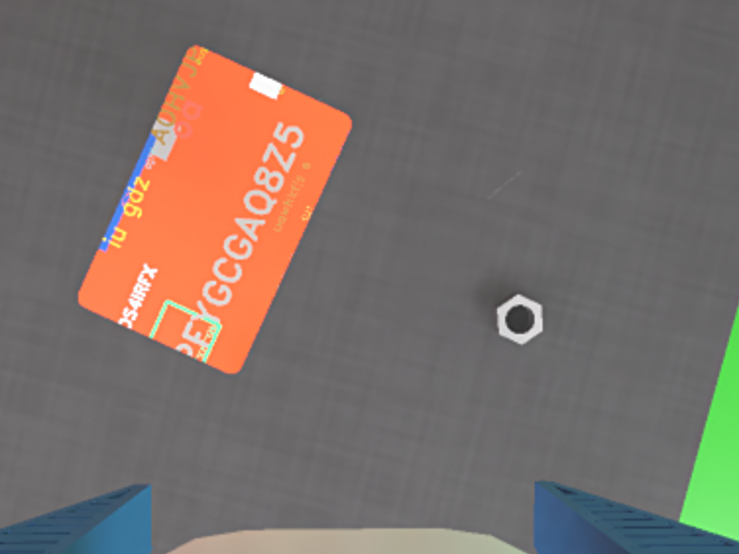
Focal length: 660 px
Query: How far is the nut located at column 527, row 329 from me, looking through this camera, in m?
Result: 0.198 metres.
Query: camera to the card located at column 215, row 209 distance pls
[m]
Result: 0.198 metres.
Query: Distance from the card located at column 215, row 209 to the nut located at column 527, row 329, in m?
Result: 0.100 metres.
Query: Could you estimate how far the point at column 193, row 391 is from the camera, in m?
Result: 0.201 metres.
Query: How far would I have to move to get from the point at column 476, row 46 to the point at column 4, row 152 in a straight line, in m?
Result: 0.146 metres.
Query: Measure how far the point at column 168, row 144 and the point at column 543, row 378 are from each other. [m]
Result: 0.134 metres.
